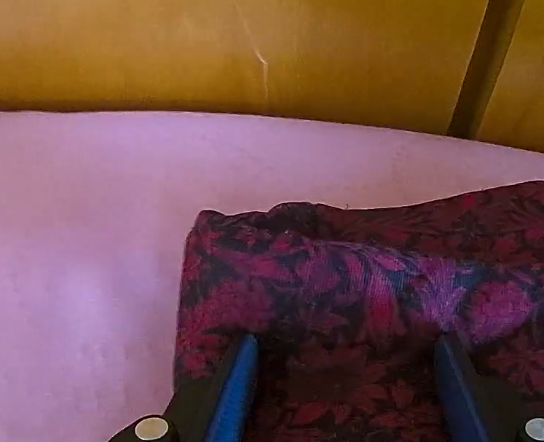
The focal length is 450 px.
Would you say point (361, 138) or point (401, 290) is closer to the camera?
point (401, 290)

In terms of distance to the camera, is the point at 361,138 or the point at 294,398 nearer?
the point at 294,398

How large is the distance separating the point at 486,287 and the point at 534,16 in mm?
211

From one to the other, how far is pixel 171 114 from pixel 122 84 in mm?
69

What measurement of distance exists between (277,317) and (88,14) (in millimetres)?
254

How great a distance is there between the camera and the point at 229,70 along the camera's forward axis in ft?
0.940

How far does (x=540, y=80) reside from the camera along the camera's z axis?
255mm

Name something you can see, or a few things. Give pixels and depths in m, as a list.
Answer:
- garment (527, 368): 0.106 m

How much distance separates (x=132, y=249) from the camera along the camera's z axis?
6.94 inches

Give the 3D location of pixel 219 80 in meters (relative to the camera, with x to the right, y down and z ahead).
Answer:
(-0.037, -0.094, 0.292)

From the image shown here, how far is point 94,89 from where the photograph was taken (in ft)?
0.992

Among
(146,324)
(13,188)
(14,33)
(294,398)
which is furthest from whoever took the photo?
(14,33)

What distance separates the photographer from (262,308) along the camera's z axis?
118 mm

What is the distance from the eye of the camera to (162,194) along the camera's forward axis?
0.203 metres

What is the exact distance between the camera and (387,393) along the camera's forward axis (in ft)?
0.346

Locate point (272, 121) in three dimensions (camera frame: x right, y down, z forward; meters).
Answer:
(-0.001, -0.059, 0.263)

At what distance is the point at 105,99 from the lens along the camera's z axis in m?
0.307

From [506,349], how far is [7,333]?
0.172m
